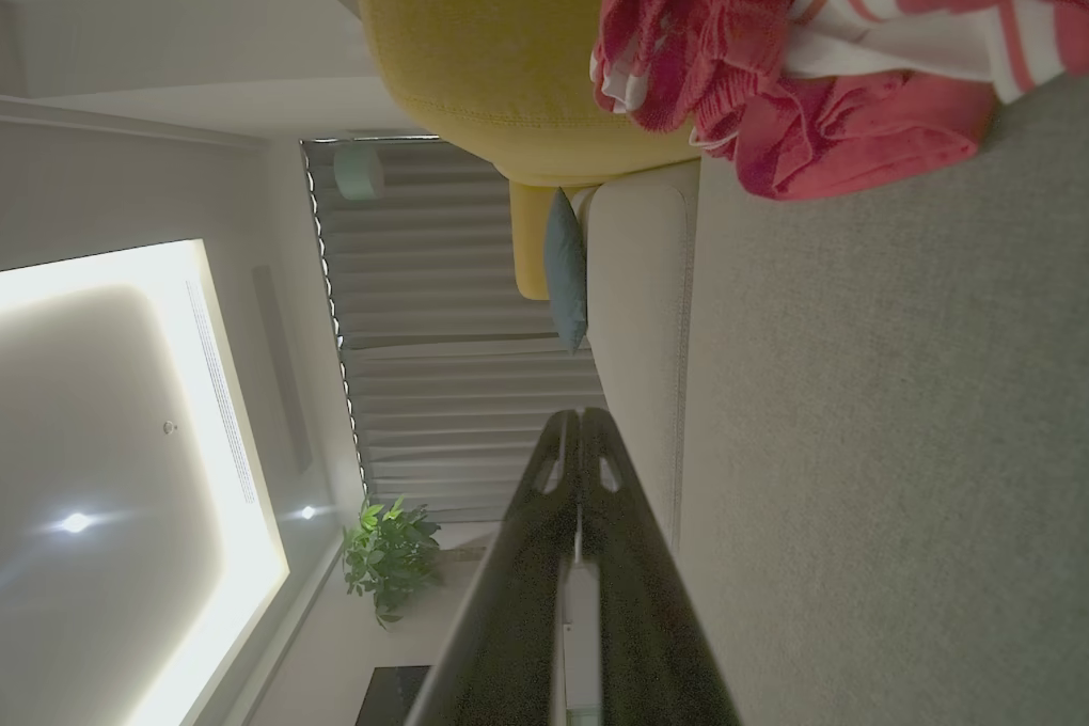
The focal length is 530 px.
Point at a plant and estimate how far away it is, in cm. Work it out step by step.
Position in the image: (391, 548)
Endpoints: (349, 588), (427, 521)
Size in the image = √((427 − 349)² + (588 − 521)²) = 103 px
Physical size ≈ 67.0 cm
Depth = focal length × physical size / size in the image = 530 × 67.0 / 103 = 344.8 cm
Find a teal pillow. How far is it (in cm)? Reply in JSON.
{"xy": [567, 263], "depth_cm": 177.0}
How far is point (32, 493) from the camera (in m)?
1.871
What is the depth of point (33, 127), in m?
1.891
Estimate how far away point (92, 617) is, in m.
2.097
